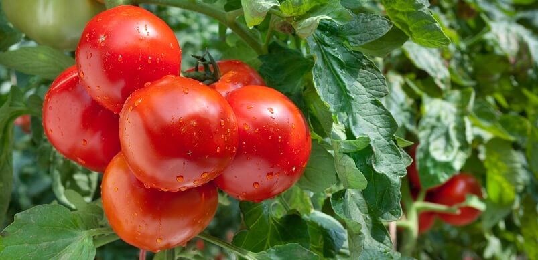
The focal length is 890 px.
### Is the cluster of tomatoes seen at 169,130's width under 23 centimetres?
yes

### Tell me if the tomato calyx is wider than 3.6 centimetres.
no

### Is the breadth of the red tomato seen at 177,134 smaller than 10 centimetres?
yes

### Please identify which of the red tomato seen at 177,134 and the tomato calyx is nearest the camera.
The closer one is the red tomato.

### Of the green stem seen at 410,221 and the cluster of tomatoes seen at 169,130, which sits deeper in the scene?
That would be the green stem.

